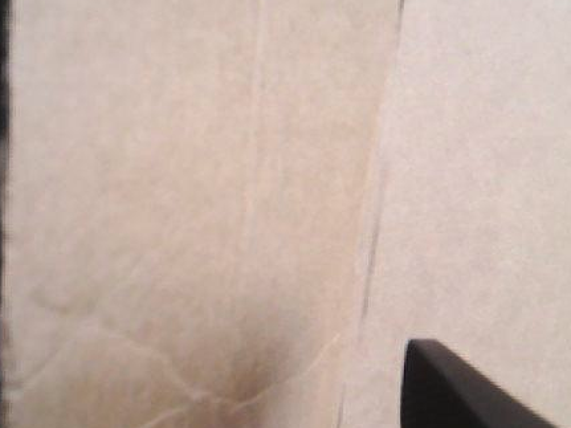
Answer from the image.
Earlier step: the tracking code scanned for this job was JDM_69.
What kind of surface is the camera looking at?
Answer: It is a close-up of a plain tan cardboard surface with a long seam running through it.
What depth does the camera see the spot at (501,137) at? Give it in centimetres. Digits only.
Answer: 18.5
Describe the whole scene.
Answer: The view is a blurry close-up of tan cardboard, divided by a long, slightly slanted seam, with a paler section on the right. A wrinkled crease crosses the lower left part. A dark pointed shape, probably a gripper finger, pokes in at the lower right, and there is a dark strip along the left edge.
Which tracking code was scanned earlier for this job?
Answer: JDM_69
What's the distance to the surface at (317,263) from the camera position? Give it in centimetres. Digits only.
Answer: 15.1
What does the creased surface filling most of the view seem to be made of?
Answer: Brown cardboard
